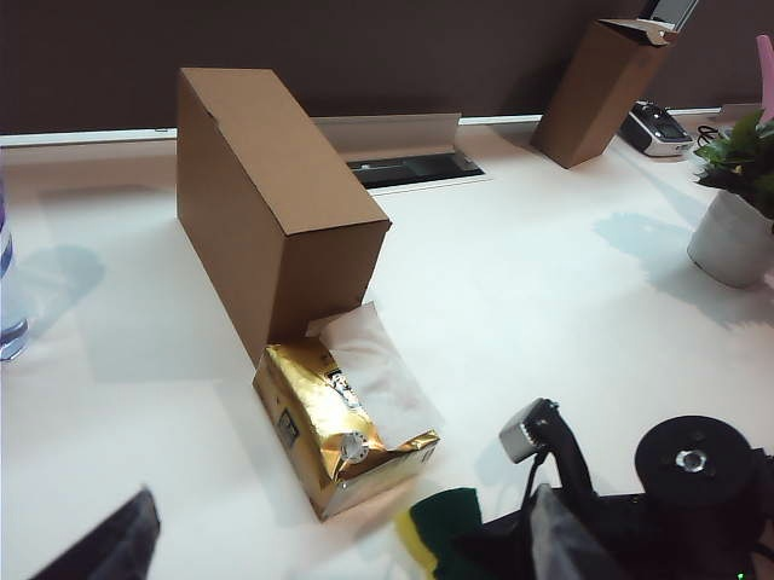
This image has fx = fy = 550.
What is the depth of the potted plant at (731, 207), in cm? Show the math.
True size ≈ 24.1 cm
Edge pixels: (731, 133), (731, 284)
Apparent size = 284 - 133 = 151 px
Distance = focal length × true size / apparent size = 550 × 24.1 / 151 = 87.8 cm
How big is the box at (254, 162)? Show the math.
True size ≈ 25.6 cm
Edge pixels: (206, 69), (332, 313)
Apparent size = √((332 - 206)² + (313 - 69)²) = 275 px
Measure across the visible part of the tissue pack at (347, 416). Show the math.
True size ≈ 13.9 cm
Edge pixels: (308, 338), (384, 489)
Apparent size = √((384 - 308)² + (489 - 338)²) = 169 px
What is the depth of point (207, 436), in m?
0.45
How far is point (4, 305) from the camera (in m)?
0.41
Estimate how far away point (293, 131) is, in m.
0.48
